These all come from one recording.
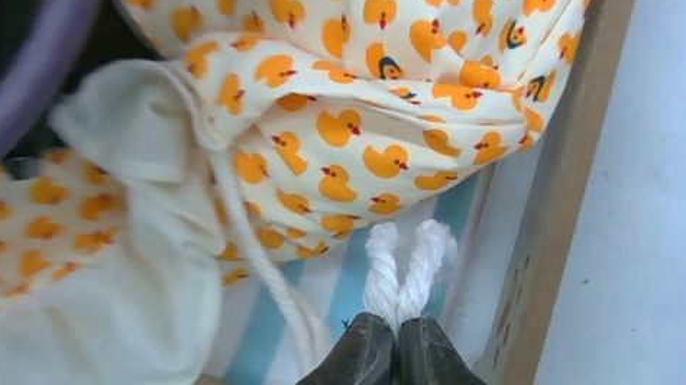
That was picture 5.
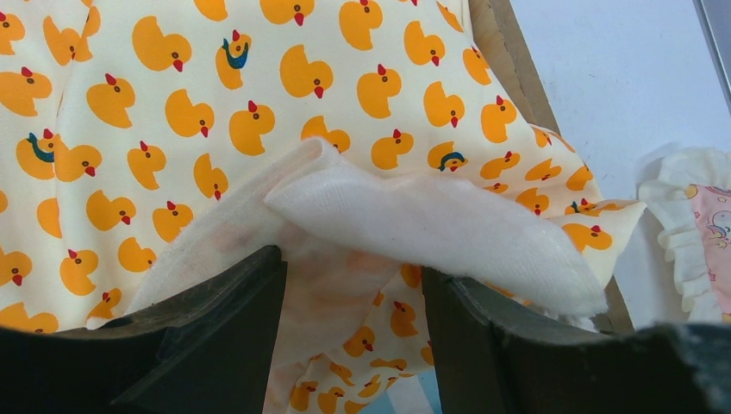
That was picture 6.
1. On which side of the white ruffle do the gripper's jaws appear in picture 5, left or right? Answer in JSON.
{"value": "right"}
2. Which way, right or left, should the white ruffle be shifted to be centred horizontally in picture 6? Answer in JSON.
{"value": "left"}
